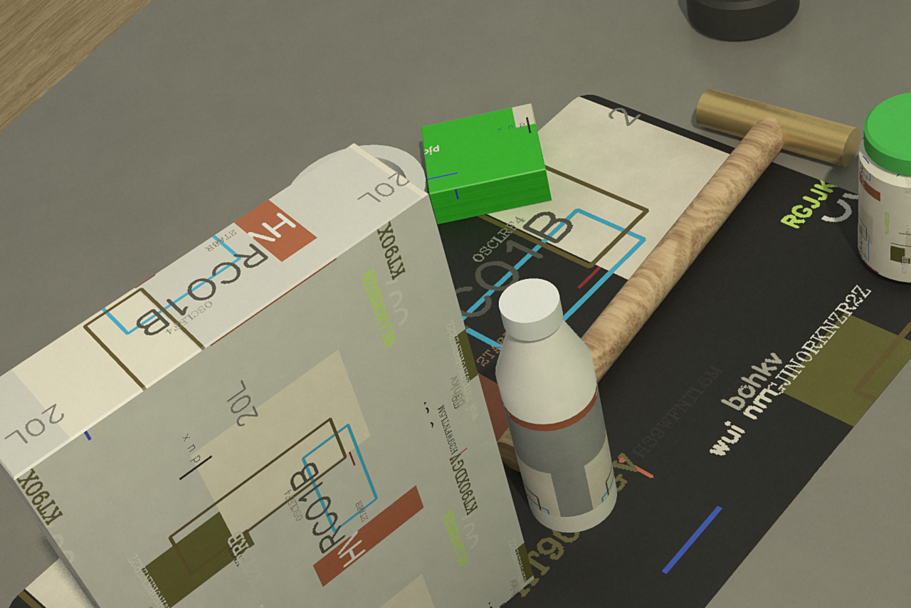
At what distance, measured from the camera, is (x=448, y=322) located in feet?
2.048

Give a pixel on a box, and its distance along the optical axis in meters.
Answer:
(485,164), 0.982 meters

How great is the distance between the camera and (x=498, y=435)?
85.0 centimetres

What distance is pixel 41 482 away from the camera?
520 mm

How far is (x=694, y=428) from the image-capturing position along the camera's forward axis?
825 mm

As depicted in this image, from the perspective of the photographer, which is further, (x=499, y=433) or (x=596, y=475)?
(x=499, y=433)

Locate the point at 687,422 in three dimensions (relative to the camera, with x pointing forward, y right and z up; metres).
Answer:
(0.830, 0.136, -0.069)

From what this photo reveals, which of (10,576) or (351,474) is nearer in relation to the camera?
(351,474)

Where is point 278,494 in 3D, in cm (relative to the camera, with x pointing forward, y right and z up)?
(60.7, -7.5, -8.1)

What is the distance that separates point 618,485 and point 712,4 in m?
0.420

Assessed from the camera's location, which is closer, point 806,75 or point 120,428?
point 120,428

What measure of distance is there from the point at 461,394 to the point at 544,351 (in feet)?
0.213

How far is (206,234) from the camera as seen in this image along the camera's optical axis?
3.393 feet

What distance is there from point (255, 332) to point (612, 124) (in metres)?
0.535

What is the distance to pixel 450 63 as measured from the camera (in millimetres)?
1123

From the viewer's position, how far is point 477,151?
3.258ft

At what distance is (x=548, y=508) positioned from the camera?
2.561 ft

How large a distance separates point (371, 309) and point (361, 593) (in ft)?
0.537
